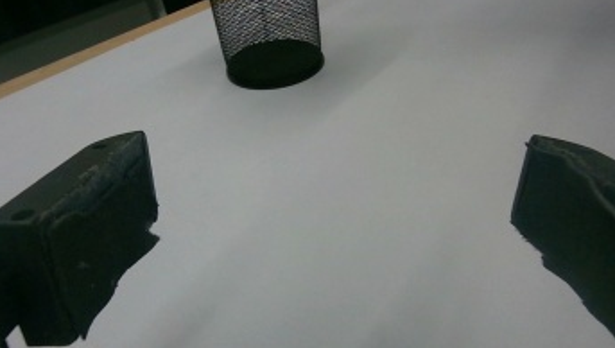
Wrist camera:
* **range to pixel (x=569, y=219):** 3.0 in
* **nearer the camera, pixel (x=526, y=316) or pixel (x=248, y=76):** Pixel (x=526, y=316)
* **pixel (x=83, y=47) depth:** 61.5 in
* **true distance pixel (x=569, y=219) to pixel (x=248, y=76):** 10.4 in
